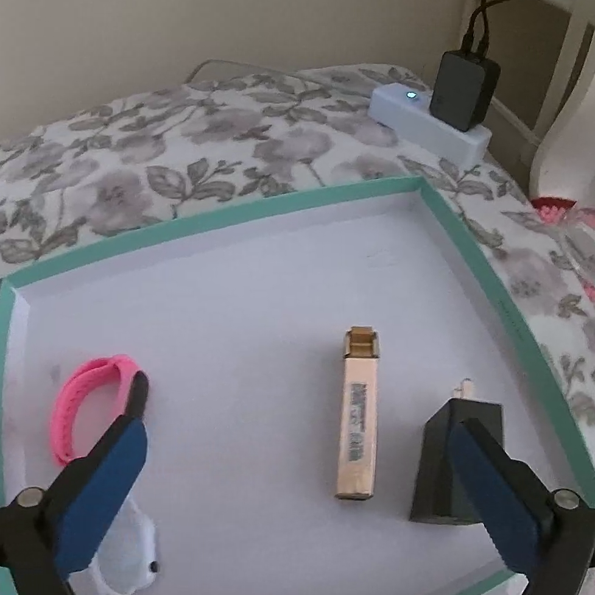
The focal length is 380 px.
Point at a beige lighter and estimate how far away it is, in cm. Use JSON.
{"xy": [357, 417], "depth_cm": 15.7}
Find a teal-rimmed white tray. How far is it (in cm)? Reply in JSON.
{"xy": [520, 332], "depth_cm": 17.8}
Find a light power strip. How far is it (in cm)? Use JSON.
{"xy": [429, 128], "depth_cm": 29.0}
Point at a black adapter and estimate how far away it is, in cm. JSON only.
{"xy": [465, 88], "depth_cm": 24.2}
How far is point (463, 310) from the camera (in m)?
0.211
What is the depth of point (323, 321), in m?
0.207
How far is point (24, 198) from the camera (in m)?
0.281
